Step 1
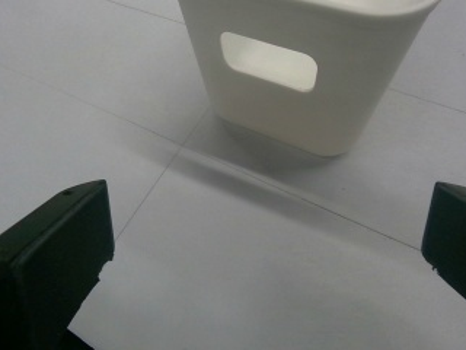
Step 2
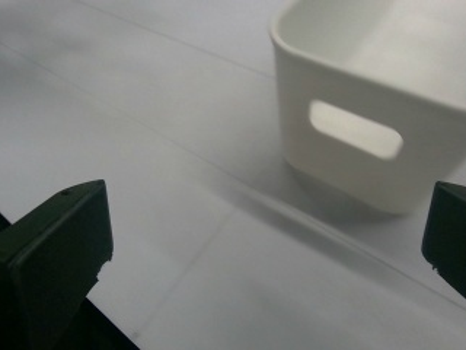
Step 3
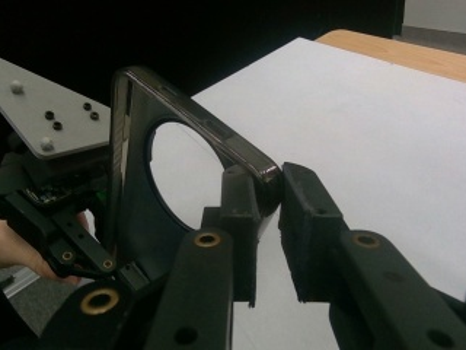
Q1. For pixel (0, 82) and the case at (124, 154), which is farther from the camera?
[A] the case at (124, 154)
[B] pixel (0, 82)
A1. [B]

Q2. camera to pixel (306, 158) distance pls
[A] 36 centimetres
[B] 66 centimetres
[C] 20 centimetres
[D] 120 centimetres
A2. [A]

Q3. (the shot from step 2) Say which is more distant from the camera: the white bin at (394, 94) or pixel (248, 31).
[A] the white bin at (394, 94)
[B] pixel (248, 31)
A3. [B]

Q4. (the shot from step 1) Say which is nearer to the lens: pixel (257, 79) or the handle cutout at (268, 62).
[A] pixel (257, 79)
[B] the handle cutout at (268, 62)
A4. [A]

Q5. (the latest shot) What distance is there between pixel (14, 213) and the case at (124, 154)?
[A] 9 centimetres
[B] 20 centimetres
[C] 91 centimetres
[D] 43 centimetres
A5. [A]

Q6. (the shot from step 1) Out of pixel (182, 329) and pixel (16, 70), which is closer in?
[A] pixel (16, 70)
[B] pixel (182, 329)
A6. [B]

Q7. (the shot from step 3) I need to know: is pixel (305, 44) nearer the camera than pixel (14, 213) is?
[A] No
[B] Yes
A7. [A]

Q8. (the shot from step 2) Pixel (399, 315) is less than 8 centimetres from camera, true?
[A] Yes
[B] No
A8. [B]

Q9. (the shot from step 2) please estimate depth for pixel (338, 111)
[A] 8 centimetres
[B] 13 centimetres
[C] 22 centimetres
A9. [C]

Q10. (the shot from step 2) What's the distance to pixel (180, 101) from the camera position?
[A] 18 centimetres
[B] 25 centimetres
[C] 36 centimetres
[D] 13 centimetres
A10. [B]

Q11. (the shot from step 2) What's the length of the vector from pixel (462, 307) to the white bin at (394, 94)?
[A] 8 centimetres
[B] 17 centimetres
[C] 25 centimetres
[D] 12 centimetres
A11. [D]

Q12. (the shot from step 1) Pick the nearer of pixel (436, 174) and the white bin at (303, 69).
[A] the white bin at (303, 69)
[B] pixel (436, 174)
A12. [B]

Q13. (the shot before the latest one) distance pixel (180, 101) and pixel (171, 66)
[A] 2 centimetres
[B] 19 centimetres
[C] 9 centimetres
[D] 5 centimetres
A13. [D]

